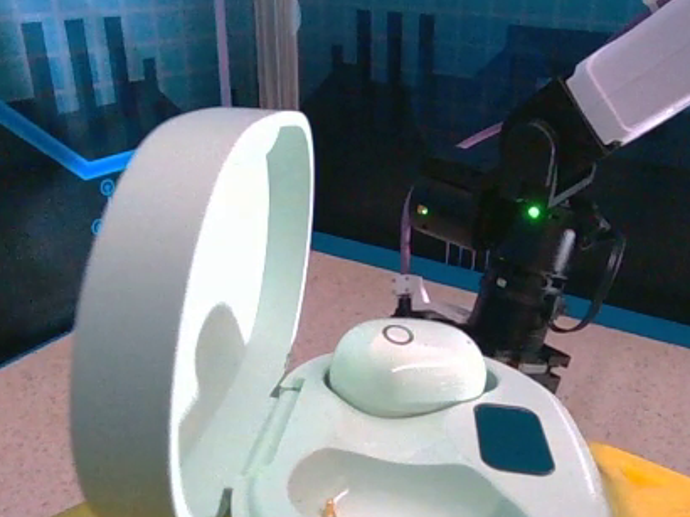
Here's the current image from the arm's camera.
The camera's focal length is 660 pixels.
Along the viewing direction, how far away is the open case seen at (x=431, y=516)?
Answer:
Around 3.1 inches.
closer to camera: pixel (x=170, y=187) or pixel (x=536, y=344)?
Answer:
Pixel (x=170, y=187), by the look of it.
how far is it the open case seen at (x=431, y=516) to pixel (x=170, y=2)
Answer:
Straight line: 29.7 inches.
how far away is pixel (x=616, y=332) from pixel (x=329, y=201)
Answer:
They're about 16.9 inches apart.
What depth would a depth sensor at the camera report for pixel (x=329, y=201)?
Answer:
It's 36.3 inches away.
